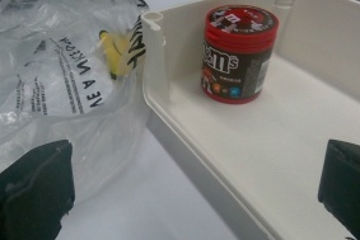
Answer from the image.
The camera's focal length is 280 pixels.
Which is nearest the camera out of the tray at pixel column 349, row 65 and the can at pixel column 237, row 54?
Closer: the can
Looking at the can at pixel column 237, row 54, how wide is it, in inches? No need to be exact.
I'd estimate 2 inches.
Give the true size of the can at pixel column 237, row 54 along its longest axis. I need it in inches. No need to be exact.
About 4 inches.
